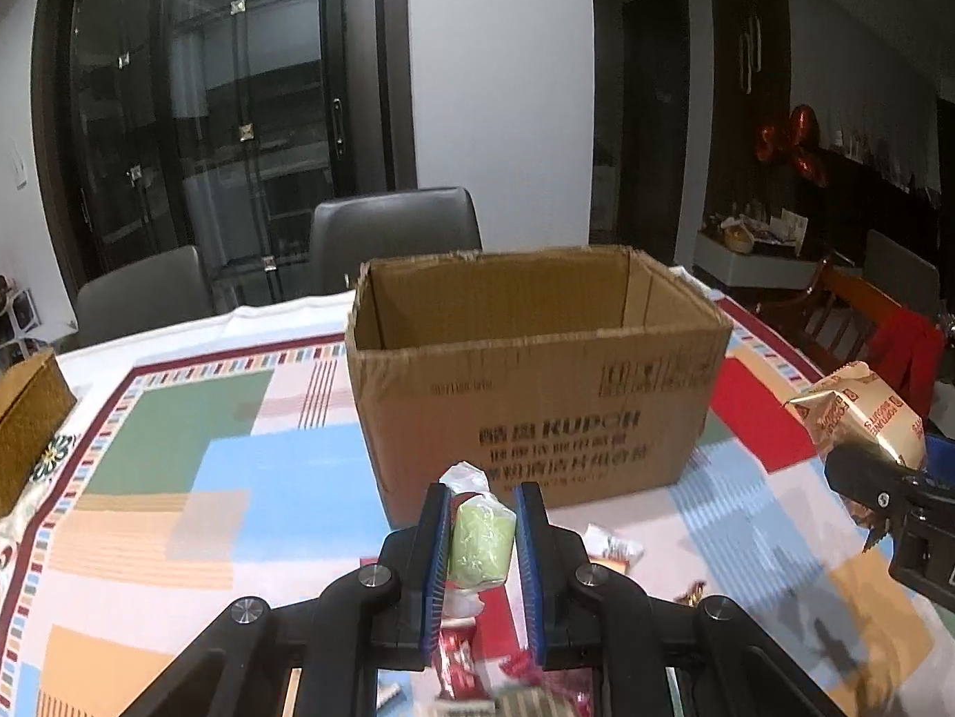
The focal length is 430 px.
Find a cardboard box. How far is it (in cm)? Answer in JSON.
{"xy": [557, 368], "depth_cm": 22.3}
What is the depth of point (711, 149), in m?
1.920
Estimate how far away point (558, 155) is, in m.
1.232
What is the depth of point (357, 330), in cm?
23.8
